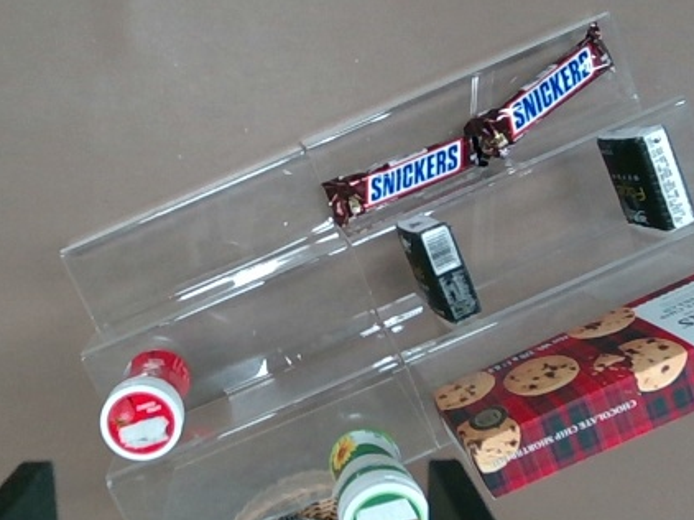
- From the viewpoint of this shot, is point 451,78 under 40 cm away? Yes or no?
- No.
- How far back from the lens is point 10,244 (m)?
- 0.547 m.
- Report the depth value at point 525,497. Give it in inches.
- 25.7 in.
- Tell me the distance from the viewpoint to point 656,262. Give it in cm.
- 49.4 cm.
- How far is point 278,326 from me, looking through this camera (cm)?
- 59.4 cm.
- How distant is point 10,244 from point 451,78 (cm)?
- 41.3 cm.
